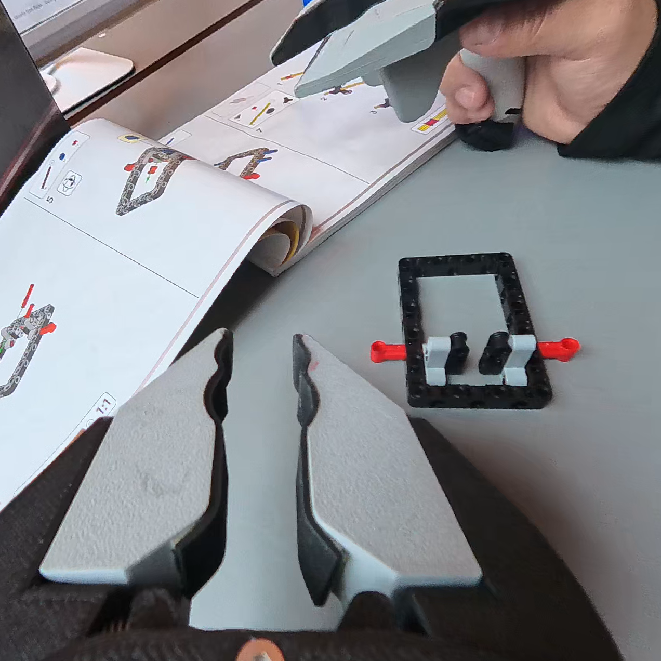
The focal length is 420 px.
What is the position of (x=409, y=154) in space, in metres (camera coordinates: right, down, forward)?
(0.048, -0.114, 0.305)

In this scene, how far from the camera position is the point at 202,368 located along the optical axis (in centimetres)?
10.7

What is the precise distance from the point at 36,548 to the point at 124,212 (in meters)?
0.223

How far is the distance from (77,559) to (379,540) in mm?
48

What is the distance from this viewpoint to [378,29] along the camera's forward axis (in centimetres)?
20.5

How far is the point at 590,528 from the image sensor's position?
160 mm

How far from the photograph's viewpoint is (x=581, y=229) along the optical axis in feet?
0.843

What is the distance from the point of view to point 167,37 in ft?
1.686

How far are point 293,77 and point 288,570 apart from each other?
0.398m

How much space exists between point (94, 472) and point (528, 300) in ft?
0.701

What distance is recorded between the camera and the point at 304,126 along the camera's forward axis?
1.125 ft

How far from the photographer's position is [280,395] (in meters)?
0.198

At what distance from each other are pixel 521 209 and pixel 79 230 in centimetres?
26.3

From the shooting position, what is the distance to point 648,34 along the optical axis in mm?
242

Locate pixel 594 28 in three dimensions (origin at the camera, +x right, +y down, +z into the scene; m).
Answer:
(0.116, -0.134, 0.229)

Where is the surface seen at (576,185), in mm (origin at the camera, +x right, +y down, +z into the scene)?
(139, -81, 282)

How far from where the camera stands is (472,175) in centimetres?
29.6

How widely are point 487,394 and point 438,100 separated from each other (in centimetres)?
25.0
